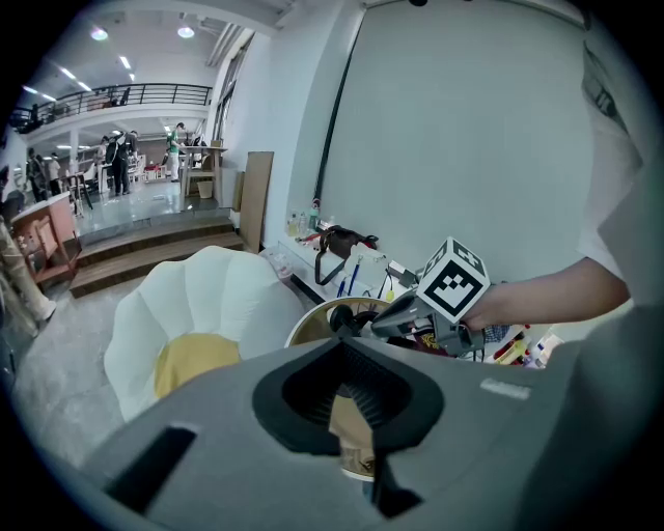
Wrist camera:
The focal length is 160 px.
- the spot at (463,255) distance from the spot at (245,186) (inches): 77.1
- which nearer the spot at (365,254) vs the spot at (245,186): spot at (365,254)
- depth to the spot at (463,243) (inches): 25.8
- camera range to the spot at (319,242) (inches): 42.6
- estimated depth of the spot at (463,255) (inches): 6.3
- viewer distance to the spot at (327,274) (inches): 38.7
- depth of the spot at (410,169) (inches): 29.1
